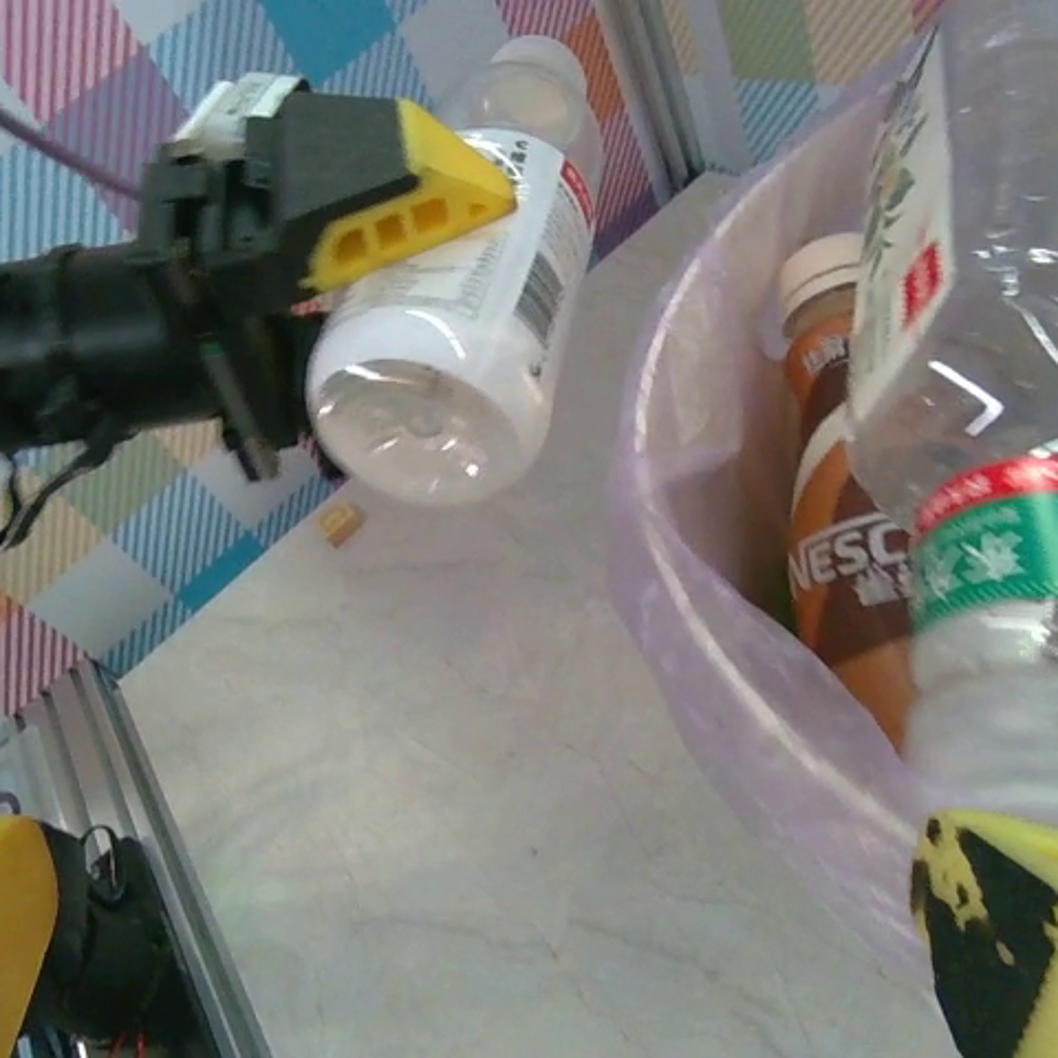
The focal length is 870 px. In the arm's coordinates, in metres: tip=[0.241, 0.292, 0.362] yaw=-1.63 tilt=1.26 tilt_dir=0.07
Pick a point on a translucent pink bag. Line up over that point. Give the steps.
Translucent pink bag: at (792, 750)
Where the gripper would land: below the image
Offset right in the image: about 0.033 m
Offset up in the image: about 0.030 m
Image right, in the arm's axes = (cos(yaw), sin(yaw)) = (cos(-1.63), sin(-1.63)) = (-0.059, -0.998)
Image up, in the arm's axes = (-sin(yaw), cos(yaw)) = (0.998, -0.059)
Move = offset right * image right + offset up * image up = 0.033 * (-0.059, -0.998) + 0.030 * (0.998, -0.059) = (0.028, -0.035) m
New position = tip + move = (0.241, 0.292) + (0.028, -0.035) = (0.269, 0.257) m
Length of the move = sqrt(0.028^2 + (-0.035)^2) = 0.045 m
Lined up already (within 0.02 m)? 0.045 >= 0.02, so no
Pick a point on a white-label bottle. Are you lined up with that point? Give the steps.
White-label bottle: at (435, 364)
Where the gripper would land: below the image
Offset right in the image: about -0.021 m
Offset up in the image: about 0.139 m
Image right, in the arm's axes = (cos(yaw), sin(yaw)) = (cos(-1.63), sin(-1.63)) = (-0.059, -0.998)
Image up, in the arm's axes = (-sin(yaw), cos(yaw)) = (0.998, -0.059)
Move = offset right * image right + offset up * image up = -0.021 * (-0.059, -0.998) + 0.139 * (0.998, -0.059) = (0.140, 0.013) m
New position = tip + move = (0.241, 0.292) + (0.140, 0.013) = (0.381, 0.305) m
Length of the move = sqrt(0.140^2 + 0.013^2) = 0.141 m
Lined up (within 0.02 m)? 0.141 >= 0.02, so no
